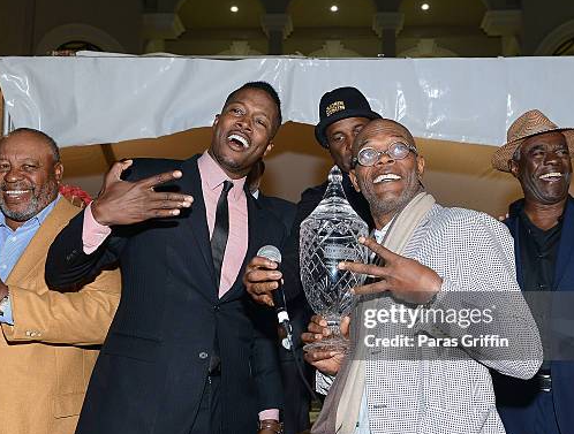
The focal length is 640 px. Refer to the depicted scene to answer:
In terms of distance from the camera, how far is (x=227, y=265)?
2.25 m

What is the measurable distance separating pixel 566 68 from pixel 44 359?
2976 mm

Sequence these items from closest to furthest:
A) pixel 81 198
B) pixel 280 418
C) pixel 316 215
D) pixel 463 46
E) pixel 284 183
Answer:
pixel 316 215
pixel 280 418
pixel 81 198
pixel 284 183
pixel 463 46

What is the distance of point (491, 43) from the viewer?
15533 millimetres

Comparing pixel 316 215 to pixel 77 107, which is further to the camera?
pixel 77 107

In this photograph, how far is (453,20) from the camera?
15.7 metres

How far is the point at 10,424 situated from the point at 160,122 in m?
1.89

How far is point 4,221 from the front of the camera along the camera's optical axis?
254 centimetres

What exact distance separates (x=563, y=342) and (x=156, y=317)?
1.55m

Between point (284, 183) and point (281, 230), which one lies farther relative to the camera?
point (284, 183)

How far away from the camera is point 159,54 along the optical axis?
143 inches

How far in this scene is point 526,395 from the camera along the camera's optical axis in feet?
8.15

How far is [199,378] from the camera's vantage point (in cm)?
207

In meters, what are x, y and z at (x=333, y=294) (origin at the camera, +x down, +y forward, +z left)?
(0.23, 1.92, -0.14)

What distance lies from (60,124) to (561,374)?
2.75 metres

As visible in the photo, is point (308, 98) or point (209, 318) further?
point (308, 98)

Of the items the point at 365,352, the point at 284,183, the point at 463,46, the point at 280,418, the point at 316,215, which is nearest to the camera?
the point at 365,352

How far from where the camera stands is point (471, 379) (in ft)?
5.27

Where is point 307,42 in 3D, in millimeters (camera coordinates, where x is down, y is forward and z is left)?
(-4286, 15896, -494)

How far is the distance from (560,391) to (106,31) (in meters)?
11.6

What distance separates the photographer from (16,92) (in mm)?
3503

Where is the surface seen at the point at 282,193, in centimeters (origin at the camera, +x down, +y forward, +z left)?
(-16, 449, 3)

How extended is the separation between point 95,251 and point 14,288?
348 mm
